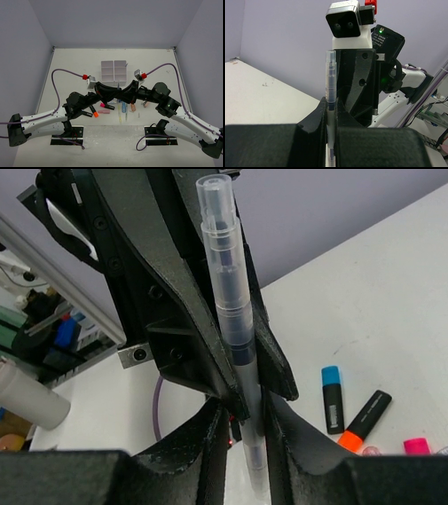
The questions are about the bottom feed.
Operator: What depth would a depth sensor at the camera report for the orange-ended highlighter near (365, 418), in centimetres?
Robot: 43.7 centimetres
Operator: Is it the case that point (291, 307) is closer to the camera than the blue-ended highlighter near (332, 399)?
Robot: no
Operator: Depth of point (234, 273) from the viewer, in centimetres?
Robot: 10.3 centimetres
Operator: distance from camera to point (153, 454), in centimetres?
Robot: 7.9 centimetres
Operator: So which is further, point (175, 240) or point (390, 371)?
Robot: point (390, 371)
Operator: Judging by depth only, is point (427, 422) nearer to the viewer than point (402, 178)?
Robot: yes
